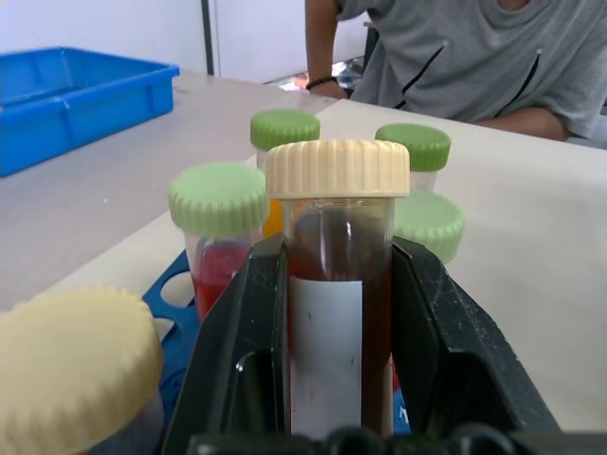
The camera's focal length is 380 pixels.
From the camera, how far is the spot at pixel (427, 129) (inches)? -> 6.9 inches.
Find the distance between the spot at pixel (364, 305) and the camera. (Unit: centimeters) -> 7.8 centimeters.
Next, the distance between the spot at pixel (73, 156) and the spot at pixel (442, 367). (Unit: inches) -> 17.7 inches.
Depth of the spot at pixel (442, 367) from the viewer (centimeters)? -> 5.9 centimeters.
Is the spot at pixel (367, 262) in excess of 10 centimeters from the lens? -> Nope.
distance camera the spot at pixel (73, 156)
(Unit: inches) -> 15.8 inches.
